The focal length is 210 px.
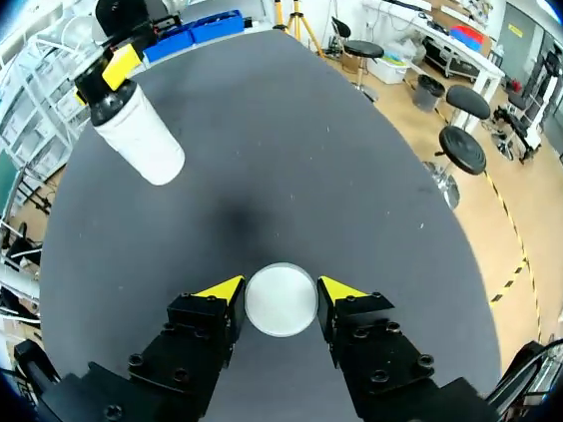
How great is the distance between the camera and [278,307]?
9.1 centimetres

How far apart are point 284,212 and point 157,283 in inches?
5.93

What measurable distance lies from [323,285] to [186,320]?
68 mm

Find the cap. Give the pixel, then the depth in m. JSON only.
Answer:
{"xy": [281, 298], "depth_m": 0.092}

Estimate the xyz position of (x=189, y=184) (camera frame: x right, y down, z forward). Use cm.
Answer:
(-11.0, -3.2, 23.2)

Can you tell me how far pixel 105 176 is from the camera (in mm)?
263

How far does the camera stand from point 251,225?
200 millimetres

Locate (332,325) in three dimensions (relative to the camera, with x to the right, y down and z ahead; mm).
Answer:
(22, 49, 79)

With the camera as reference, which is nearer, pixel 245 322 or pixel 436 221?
pixel 245 322

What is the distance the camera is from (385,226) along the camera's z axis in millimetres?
186

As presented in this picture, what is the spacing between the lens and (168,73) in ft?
1.408

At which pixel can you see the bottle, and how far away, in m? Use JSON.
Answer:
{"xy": [137, 130], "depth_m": 0.158}

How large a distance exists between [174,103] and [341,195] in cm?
35.4

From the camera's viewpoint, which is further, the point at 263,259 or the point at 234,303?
the point at 263,259

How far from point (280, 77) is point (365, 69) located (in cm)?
203.6

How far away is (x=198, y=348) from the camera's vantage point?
0.059 m

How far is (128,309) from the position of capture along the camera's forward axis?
16.4 cm

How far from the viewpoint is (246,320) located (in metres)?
0.158

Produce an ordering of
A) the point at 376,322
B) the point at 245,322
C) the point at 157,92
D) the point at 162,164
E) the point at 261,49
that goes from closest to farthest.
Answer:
the point at 376,322, the point at 245,322, the point at 162,164, the point at 157,92, the point at 261,49
